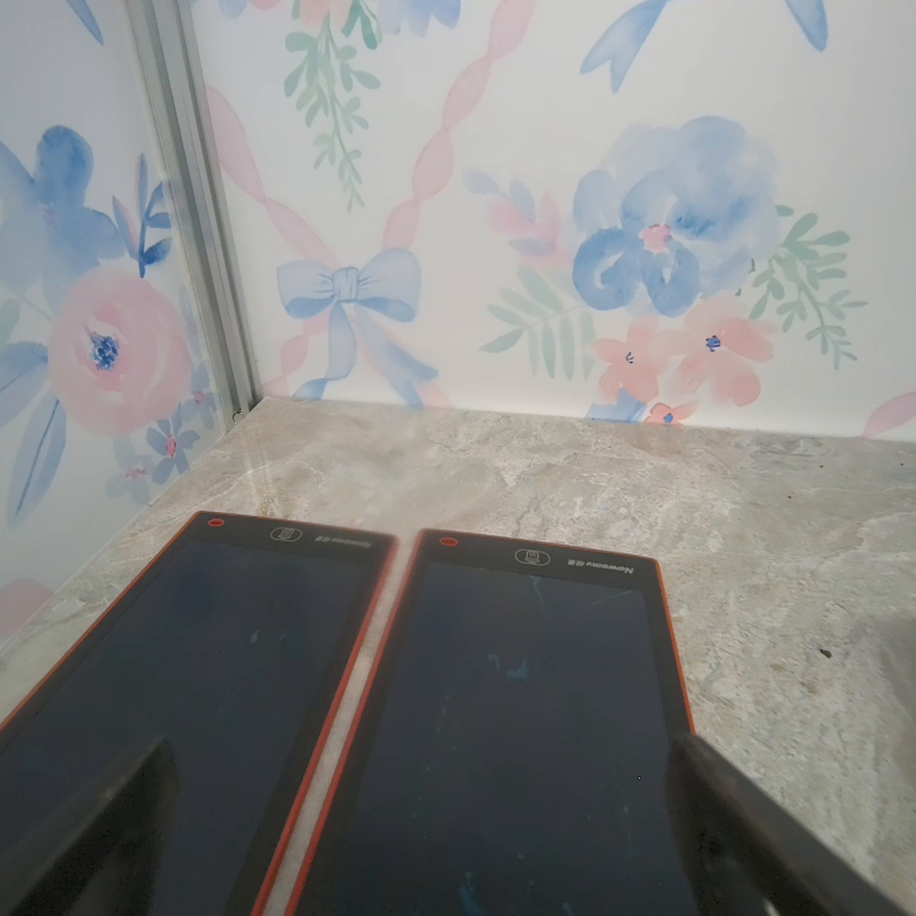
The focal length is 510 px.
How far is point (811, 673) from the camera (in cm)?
24.1
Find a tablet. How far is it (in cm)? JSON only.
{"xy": [496, 806], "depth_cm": 19.5}
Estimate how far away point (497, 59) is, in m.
0.387
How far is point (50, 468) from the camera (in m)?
0.356
